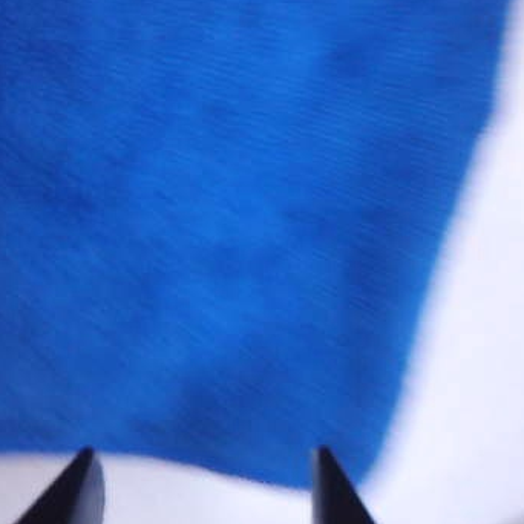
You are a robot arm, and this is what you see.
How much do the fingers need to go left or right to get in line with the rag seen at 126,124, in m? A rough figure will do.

Left by 0.03 meters.

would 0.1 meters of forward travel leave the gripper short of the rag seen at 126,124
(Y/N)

N.

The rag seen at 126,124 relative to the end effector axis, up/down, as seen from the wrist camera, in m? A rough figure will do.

Up by 0.01 meters.

